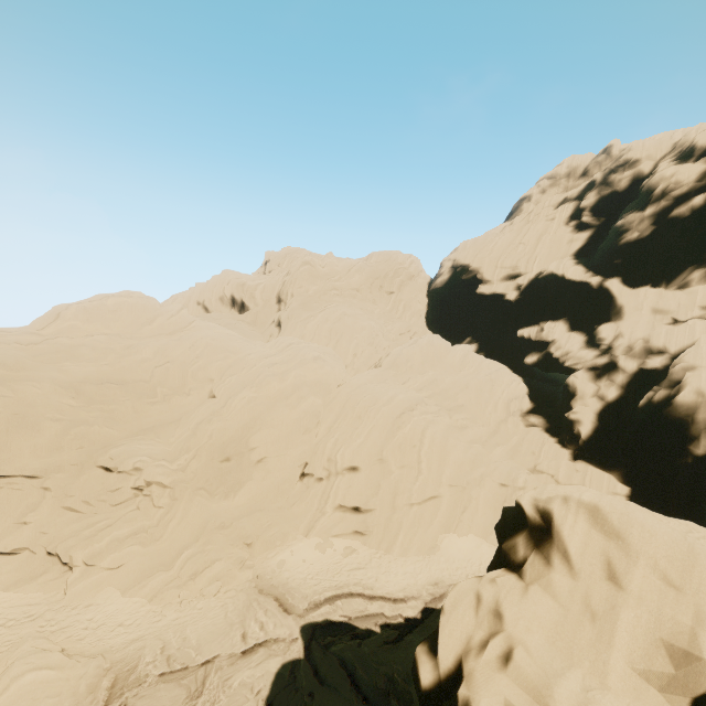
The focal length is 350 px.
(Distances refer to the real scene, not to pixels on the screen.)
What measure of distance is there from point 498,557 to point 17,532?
76.8ft

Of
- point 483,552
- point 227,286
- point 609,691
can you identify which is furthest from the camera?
point 227,286

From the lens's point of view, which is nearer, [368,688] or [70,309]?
[368,688]

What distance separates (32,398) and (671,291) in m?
45.3

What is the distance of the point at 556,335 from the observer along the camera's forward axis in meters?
33.5

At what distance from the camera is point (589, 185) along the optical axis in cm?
4075

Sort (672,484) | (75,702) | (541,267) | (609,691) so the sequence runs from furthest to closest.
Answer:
(541,267) > (672,484) > (75,702) > (609,691)

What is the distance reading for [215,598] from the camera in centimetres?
1830

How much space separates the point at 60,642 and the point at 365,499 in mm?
16100

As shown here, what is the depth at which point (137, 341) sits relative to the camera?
27.2 m

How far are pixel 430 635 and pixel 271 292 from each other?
4282 centimetres

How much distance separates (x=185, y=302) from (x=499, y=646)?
162 feet

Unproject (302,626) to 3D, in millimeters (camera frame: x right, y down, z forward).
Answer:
(-2439, 13269, 17156)

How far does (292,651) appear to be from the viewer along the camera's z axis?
15.8 meters

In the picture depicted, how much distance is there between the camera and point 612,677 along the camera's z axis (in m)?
5.40

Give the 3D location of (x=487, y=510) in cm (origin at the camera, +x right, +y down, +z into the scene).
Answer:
(984, 1154, 2592)

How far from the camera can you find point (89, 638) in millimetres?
15516

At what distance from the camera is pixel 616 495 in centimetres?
2661

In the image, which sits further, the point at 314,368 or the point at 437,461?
the point at 314,368

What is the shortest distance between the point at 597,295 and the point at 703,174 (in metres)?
10.8

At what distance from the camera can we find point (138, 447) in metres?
21.4

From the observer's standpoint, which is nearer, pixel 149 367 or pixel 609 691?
pixel 609 691

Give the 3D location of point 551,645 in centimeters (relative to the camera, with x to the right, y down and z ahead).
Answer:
(332, 491, 592)
